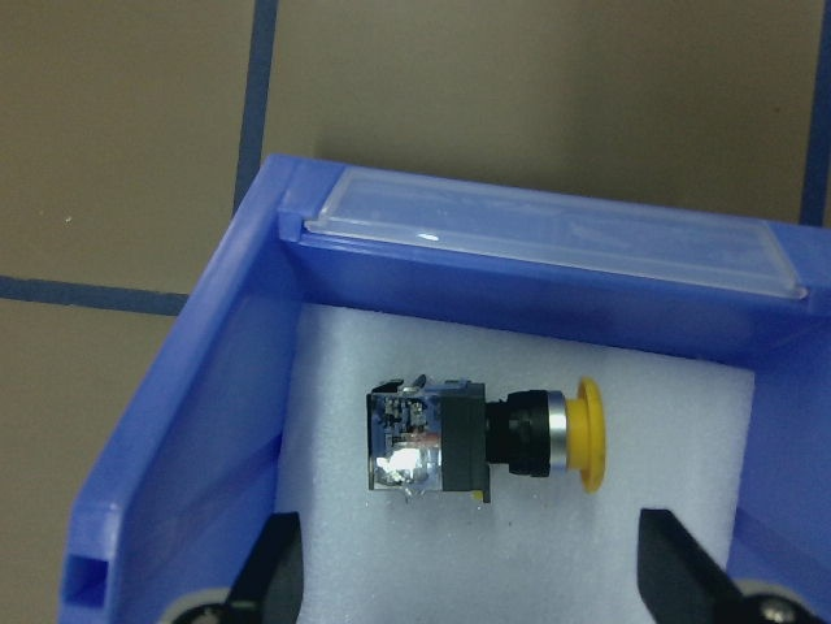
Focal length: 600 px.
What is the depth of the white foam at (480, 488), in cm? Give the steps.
Real span ≈ 17.1 cm
Endpoints: (281, 459), (731, 525)
Span in pixels = √((731 - 281)² + (525 - 459)²) = 455 px
Depth = focal length × real span / span in pixels = 600 × 17.1 / 455 = 22.5 cm
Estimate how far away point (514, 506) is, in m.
0.227
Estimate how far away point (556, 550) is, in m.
0.226
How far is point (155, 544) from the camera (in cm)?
14.1
